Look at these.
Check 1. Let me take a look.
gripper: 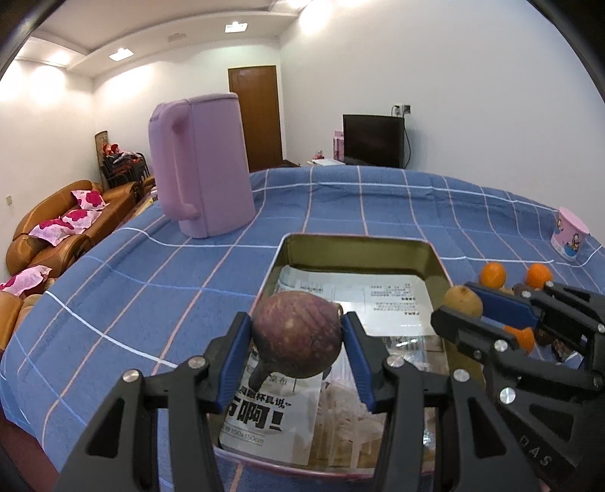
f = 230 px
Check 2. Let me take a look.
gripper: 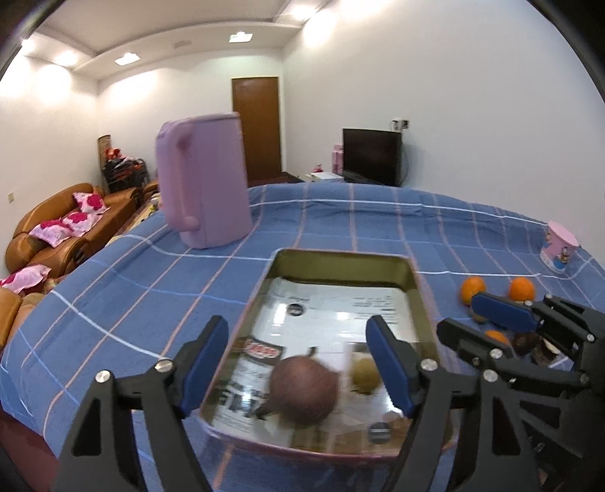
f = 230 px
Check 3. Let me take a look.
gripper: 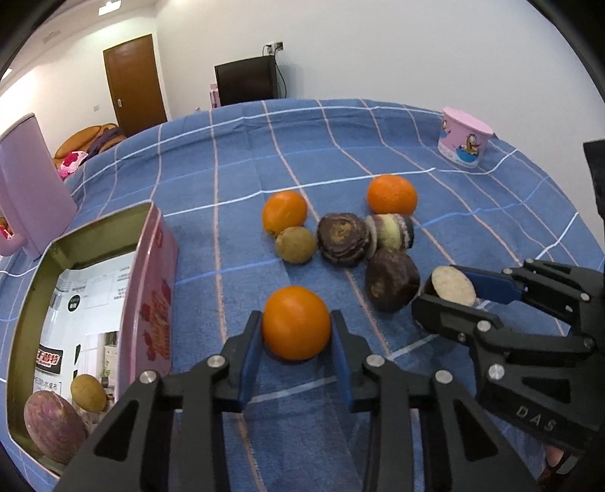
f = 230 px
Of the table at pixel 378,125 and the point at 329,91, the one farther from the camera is the point at 329,91.
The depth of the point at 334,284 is 152 mm.
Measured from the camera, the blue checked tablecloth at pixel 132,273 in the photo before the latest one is 283 mm away.
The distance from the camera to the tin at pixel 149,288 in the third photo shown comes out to 116 mm.
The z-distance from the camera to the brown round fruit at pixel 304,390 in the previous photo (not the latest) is 115 mm.
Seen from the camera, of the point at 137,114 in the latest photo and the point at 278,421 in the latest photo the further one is the point at 137,114 in the latest photo.
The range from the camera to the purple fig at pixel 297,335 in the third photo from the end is 98 mm.
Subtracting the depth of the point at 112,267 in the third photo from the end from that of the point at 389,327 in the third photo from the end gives -69 mm.
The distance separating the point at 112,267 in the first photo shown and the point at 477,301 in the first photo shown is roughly 389 mm.
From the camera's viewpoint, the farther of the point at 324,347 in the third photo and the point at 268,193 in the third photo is the point at 268,193 in the third photo.
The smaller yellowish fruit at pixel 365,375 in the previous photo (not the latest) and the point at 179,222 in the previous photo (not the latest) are 290 mm apart.
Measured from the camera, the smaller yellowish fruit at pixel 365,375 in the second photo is 155 mm away.
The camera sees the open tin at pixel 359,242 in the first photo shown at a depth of 222 mm.
